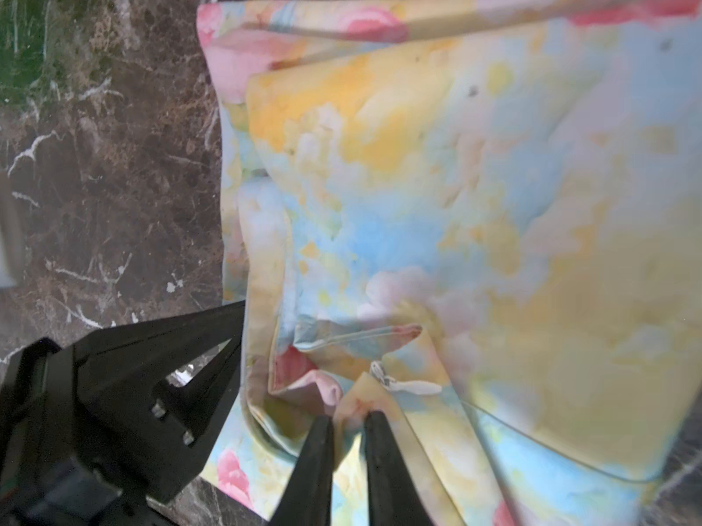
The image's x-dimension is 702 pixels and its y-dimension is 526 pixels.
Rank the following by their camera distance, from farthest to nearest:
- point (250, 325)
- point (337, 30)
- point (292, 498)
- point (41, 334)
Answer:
point (41, 334) > point (250, 325) > point (337, 30) > point (292, 498)

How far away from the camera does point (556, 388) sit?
0.307ft

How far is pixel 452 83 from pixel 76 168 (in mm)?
309

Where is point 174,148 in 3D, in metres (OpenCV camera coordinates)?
(-0.114, -0.069, 0.190)

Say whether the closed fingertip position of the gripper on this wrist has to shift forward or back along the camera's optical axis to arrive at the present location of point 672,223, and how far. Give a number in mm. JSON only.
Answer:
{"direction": "back", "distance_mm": 20}

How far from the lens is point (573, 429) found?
0.093 metres

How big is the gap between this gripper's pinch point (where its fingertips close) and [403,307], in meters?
0.044

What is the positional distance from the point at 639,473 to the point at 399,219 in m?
0.101

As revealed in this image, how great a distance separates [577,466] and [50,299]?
455mm

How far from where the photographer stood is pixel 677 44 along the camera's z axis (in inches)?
2.64

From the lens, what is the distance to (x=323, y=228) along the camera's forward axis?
122mm

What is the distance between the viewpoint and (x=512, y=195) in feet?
0.292

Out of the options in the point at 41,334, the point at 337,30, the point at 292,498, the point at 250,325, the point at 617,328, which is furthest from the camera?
the point at 41,334

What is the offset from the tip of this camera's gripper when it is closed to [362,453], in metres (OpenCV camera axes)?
(0.004, 0.007, 0.000)

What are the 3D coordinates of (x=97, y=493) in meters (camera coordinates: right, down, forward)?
(-0.074, 0.063, 0.086)

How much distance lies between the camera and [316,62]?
0.353ft

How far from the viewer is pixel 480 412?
10.5cm

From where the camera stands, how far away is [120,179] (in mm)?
221

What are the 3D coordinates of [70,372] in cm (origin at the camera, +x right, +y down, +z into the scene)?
(-10.6, 3.9, 11.1)

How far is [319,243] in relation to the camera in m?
0.126

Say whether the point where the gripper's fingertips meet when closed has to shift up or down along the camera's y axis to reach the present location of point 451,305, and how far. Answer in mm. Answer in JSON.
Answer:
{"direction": "up", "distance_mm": 36}

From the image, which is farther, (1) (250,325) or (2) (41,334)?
(2) (41,334)

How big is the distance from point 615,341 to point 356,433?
0.266ft

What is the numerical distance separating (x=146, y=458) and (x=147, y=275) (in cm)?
14.8

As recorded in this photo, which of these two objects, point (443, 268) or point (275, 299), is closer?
point (443, 268)

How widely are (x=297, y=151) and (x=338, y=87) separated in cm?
2.5

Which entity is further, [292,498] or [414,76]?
[414,76]
